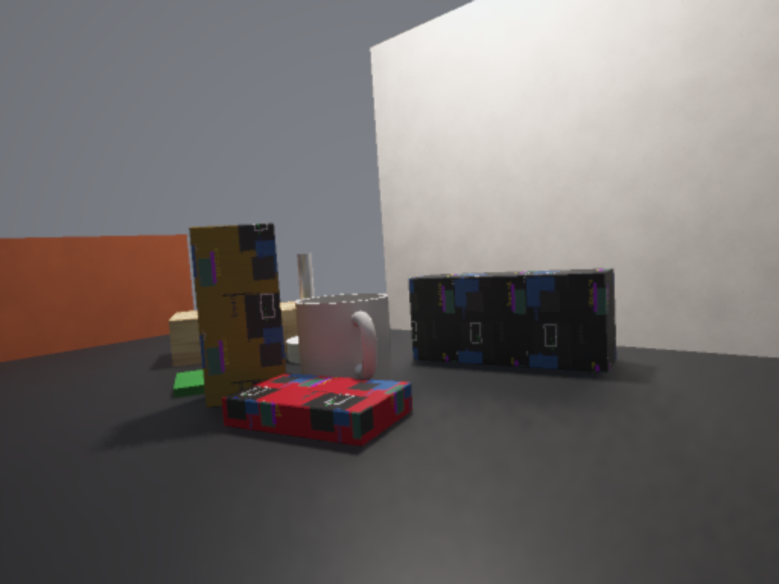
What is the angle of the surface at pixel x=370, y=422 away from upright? about 0°
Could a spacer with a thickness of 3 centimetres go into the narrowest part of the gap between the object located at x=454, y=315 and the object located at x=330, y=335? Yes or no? yes
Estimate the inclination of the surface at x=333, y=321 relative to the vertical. about 0°
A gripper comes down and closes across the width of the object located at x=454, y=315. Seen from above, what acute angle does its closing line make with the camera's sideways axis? about 58°
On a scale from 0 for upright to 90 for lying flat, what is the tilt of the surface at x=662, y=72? about 0°
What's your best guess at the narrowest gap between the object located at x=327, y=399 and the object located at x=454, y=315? about 13 centimetres
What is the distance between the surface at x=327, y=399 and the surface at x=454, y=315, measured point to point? about 18 centimetres
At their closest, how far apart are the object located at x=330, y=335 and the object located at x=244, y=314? about 1 centimetre
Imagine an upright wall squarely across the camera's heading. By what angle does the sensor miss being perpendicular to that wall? about 85°
